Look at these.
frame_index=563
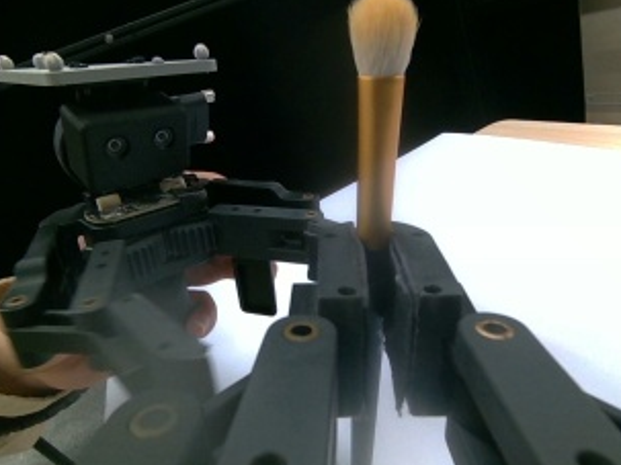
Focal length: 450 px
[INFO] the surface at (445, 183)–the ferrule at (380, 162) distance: 0.432 m
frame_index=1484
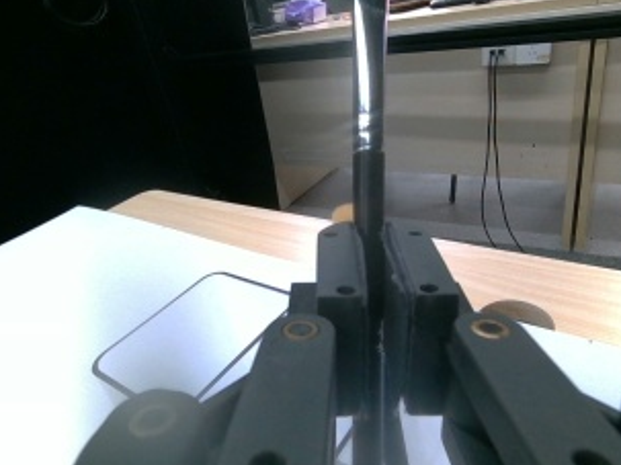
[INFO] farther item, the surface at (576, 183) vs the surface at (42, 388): the surface at (576, 183)
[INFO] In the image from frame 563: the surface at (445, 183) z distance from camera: 0.485 m
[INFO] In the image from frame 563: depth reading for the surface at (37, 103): 1.018 m
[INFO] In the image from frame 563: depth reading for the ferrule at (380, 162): 0.078 m
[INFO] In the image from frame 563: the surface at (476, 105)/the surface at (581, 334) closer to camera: the surface at (581, 334)
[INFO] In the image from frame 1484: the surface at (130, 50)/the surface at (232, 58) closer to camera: the surface at (232, 58)
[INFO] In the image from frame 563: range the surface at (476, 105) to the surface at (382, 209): 1.611 m
